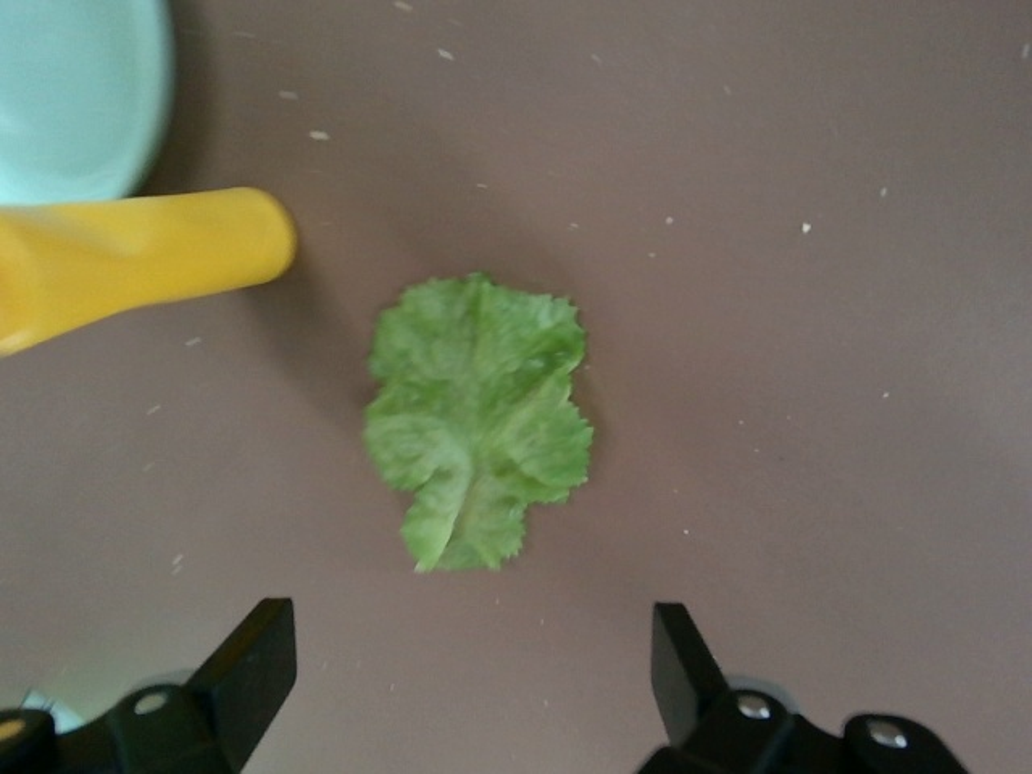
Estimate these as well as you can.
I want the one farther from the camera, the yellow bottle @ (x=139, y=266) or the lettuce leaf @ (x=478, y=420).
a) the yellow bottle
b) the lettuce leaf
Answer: b
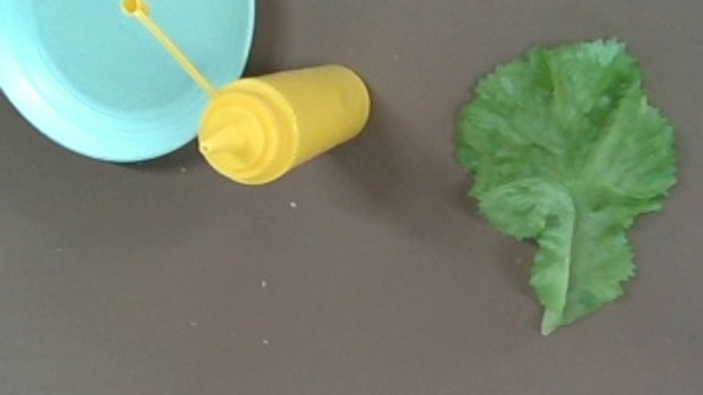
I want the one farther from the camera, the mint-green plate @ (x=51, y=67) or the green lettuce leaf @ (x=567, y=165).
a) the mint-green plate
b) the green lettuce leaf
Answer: a
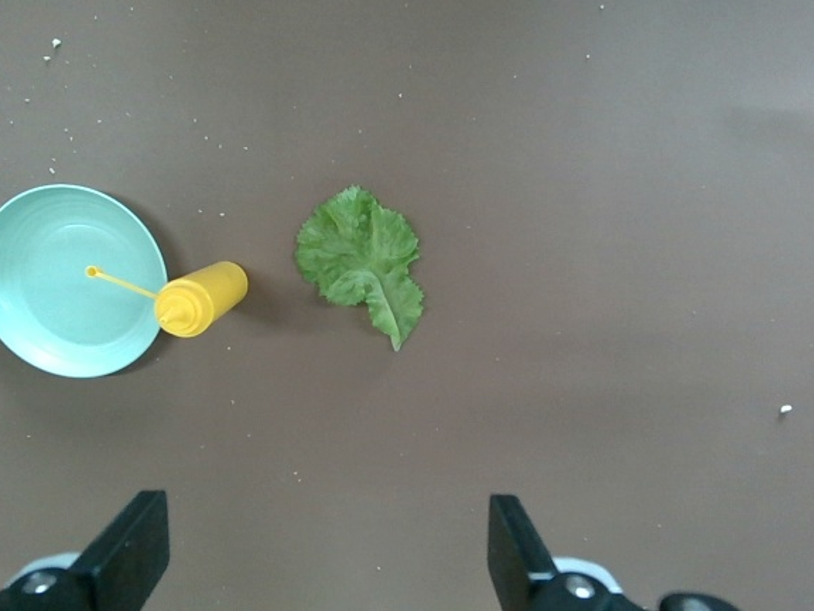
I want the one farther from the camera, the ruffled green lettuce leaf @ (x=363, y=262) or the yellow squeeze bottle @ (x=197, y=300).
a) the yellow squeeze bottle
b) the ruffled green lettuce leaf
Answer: b
